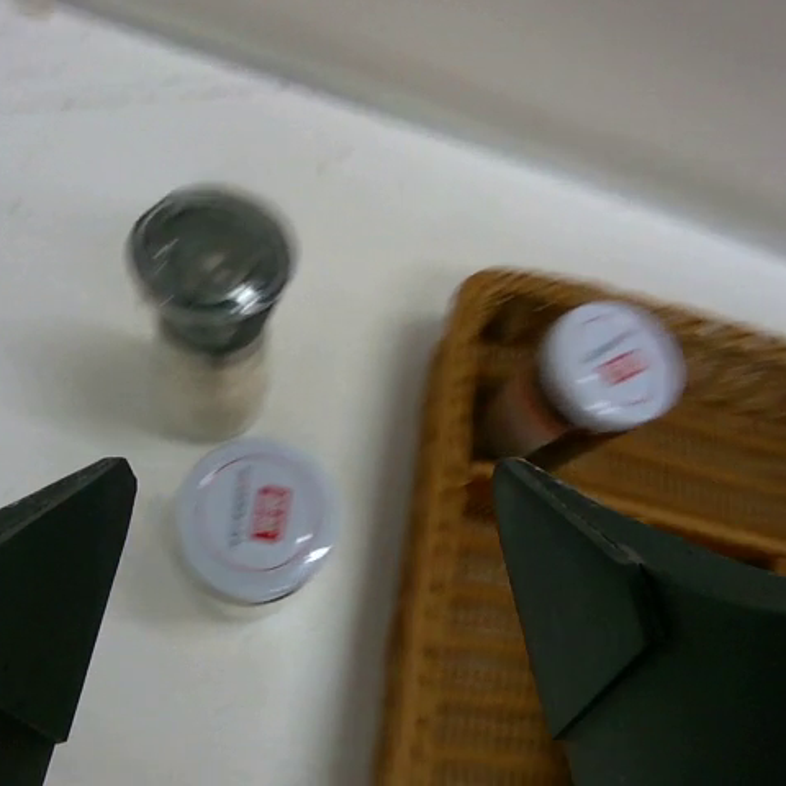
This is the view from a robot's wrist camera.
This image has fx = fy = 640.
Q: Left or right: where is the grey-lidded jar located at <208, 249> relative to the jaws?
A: Left
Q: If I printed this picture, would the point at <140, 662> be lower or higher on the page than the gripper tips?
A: Lower
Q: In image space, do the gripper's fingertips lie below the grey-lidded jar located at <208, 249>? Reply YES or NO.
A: YES
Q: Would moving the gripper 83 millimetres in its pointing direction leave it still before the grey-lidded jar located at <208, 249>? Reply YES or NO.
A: YES
